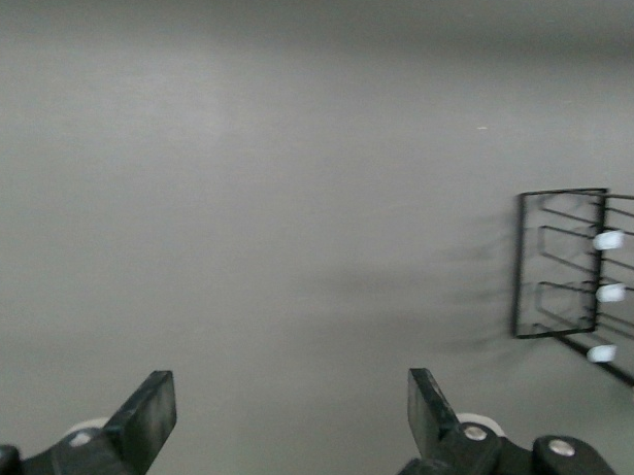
Operator: In this picture, how far from the camera is the spot at pixel (333, 63)? Roughly is fine.
Robot: Somewhere near 0.54 m.
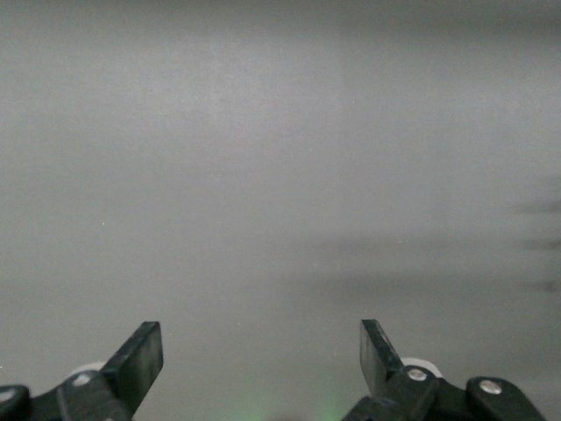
Operator: In this picture, how far from the camera is the spot at pixel (259, 170)? Roughly is fine.
Robot: Somewhere near 0.60 m.
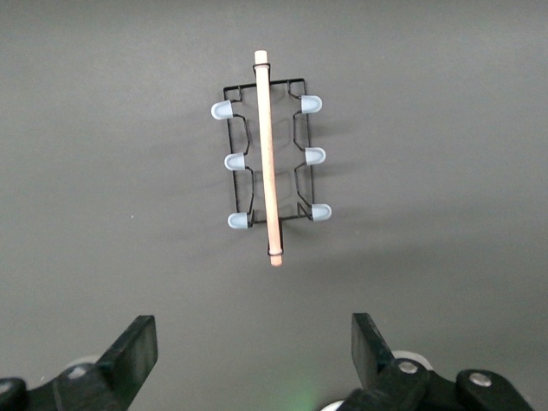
Operator: In this picture, how far from the camera is the spot at pixel (260, 309)? Roughly is fine.
Robot: Somewhere near 0.63 m.
